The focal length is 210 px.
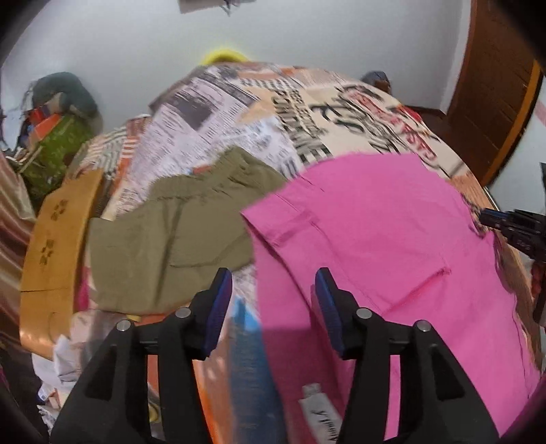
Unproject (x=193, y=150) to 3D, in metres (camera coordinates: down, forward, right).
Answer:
(-0.135, 0.368, -0.155)

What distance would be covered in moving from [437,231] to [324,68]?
1.400m

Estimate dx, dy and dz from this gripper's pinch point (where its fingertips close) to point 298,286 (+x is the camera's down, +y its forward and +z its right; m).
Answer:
(0.015, 0.021, 0.019)

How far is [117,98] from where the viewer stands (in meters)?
0.886

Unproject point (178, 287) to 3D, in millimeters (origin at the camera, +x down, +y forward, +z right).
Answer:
(81, 227, -116)

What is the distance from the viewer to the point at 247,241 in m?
0.244

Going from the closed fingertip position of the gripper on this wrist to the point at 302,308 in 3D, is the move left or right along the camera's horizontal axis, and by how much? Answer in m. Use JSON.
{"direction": "right", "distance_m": 0.021}

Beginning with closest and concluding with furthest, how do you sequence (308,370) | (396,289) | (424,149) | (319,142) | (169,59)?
(308,370)
(396,289)
(319,142)
(424,149)
(169,59)

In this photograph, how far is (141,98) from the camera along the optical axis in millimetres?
963

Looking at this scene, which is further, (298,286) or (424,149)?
(424,149)

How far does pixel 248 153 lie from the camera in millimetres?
323

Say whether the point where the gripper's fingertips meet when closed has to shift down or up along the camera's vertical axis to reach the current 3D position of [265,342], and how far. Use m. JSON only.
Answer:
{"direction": "down", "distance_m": 0.055}

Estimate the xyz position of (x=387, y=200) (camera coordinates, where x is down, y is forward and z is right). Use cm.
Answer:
(-2.0, 19.1, 11.6)

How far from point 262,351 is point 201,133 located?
15.39 inches

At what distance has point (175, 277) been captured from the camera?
0.764ft

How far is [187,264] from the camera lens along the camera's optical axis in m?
0.242

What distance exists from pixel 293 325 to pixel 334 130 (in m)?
0.306

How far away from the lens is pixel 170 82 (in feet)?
3.143

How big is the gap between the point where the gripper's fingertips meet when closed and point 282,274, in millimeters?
38

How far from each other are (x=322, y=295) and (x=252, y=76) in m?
0.525

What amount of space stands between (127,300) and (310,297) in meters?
0.219

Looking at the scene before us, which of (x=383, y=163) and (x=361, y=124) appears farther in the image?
(x=361, y=124)

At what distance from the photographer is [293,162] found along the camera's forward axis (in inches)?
11.06

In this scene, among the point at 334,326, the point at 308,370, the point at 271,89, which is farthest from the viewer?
the point at 271,89

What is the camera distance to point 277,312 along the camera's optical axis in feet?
0.482

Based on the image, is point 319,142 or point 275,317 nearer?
point 275,317

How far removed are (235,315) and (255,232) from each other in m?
0.082
